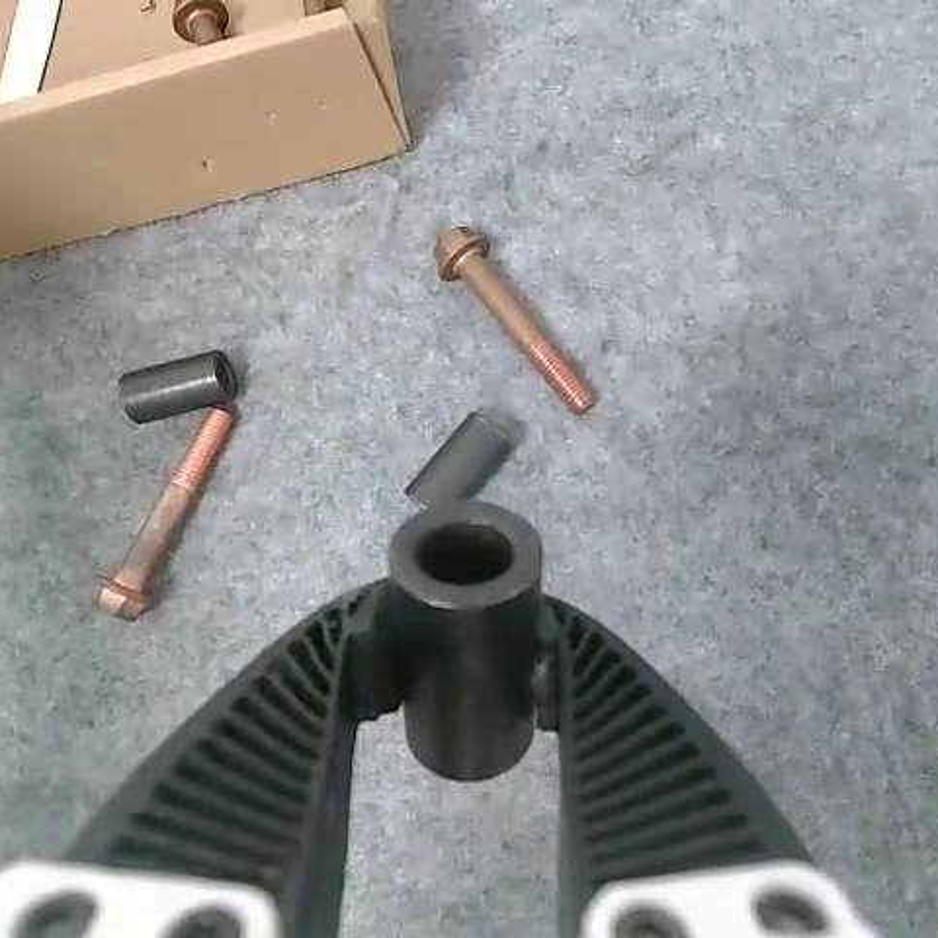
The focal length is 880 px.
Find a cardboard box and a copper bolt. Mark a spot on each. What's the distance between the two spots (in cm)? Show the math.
Cardboard box: pixel (149, 127), depth ≈ 27.9 cm
Copper bolt: pixel (462, 253), depth ≈ 29.3 cm
Gap in the image plane ≈ 10.4 cm
Depth gap = 29.3 - 27.9 = 1.4 cm
Total distance = √(gap in the image plane² + depth gap²) = √(10.4² + 1.4²) = 10.5 cm
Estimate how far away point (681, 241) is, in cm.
29.9
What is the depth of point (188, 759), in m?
0.09
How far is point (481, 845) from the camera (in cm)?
26.3
